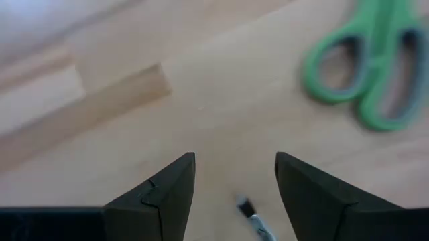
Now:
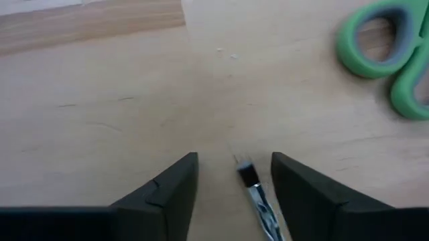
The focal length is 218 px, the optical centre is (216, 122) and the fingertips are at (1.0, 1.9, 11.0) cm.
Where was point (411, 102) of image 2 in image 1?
[375, 119]
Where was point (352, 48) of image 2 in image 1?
[315, 85]
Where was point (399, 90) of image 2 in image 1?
[363, 111]
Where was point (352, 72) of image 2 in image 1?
[322, 100]
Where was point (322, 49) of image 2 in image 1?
[292, 85]
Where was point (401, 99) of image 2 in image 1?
[366, 118]
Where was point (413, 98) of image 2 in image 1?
[376, 116]
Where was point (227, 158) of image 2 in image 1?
[228, 197]
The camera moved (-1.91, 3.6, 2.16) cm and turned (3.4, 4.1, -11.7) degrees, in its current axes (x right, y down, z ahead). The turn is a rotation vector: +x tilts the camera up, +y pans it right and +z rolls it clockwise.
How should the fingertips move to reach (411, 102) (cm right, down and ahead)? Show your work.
Match in image 1: (375, 119)
Lens distortion: small
With the camera's turn undone = (375, 119) rotated by (-3.4, -4.1, 11.7) degrees = (349, 161)
Disparity in x = 349 - 411 = -62 px
Pixels from centre = 349 - 216 = 133 px
Depth = (focal length * move right - pixels from centre * move ahead) / disparity = (218 * (-1.91) - 133 * 2.16) / (-62) = (-416.38 - 287.28) / (-62) = -703.66 / (-62) = 11.3 cm
Right of the camera ≈ 10.3 cm
Down from the camera ≈ -1.0 cm
From the fingertips = (right, down, depth) - fingertips = (10.3, -1.0, 11.3) - (1.0, 1.9, 11.0) = (9.3, -2.9, 0.3) cm
Between the fingers? no
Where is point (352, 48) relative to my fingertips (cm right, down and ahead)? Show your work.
Match in image 1: (315, 85)
Lens distortion: small
With the camera's turn undone = (315, 85) rotated by (-3.4, -4.1, 11.7) degrees = (300, 117)
Disparity in y = 117 - 48 = 69 px
Pixels from centre = 117 - 122 = -5 px
Depth = (focal length * move down - pixels from centre * move ahead) / disparity = (218 * 3.6 - (-5) * 2.16) / 69 = (784.8 - (-10.8)) / 69 = 795.6 / 69 = 11.5 cm
Right of the camera ≈ 7.3 cm
Down from the camera ≈ -4.0 cm
From the fingertips = (right, down, depth) - fingertips = (7.3, -4.0, 11.5) - (1.0, 1.9, 11.0) = (6.3, -5.9, 0.5) cm
Between the fingers? no
